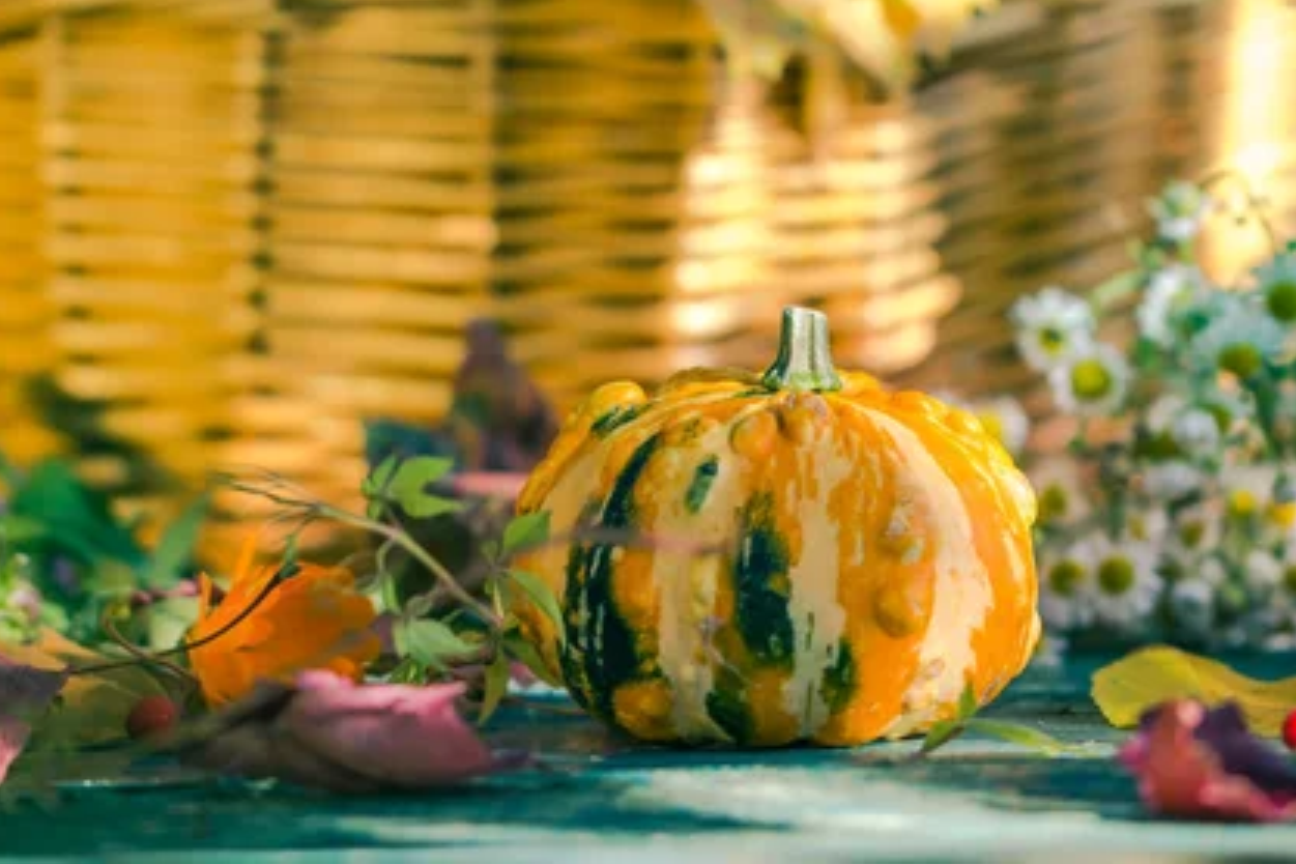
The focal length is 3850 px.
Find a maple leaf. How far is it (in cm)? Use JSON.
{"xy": [346, 738], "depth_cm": 66.9}
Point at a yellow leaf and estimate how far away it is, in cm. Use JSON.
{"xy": [1219, 688], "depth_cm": 74.8}
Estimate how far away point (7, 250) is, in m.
0.989
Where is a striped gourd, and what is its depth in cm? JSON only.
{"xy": [781, 557], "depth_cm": 70.0}
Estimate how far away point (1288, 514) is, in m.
0.891
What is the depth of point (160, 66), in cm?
95.6
